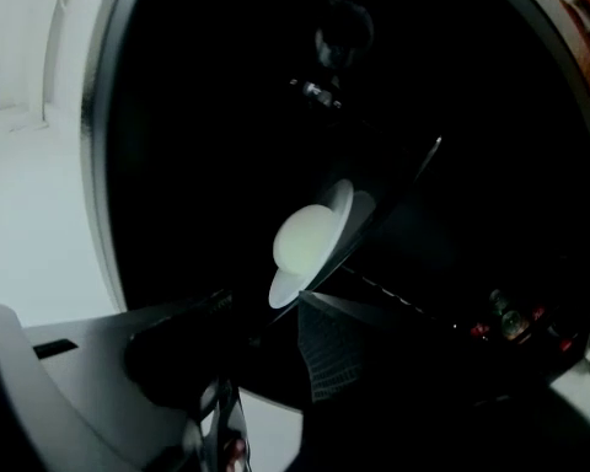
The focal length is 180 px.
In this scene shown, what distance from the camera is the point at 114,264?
98 mm

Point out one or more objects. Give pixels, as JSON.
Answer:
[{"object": "plate", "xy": [341, 205]}]

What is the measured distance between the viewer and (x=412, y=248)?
392 mm

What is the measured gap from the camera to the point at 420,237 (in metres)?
0.374

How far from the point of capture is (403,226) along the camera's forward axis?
367 millimetres

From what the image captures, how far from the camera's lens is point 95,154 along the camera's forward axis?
51 millimetres

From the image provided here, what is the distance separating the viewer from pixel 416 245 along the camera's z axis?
15.17 inches

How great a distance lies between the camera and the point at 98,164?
54 millimetres
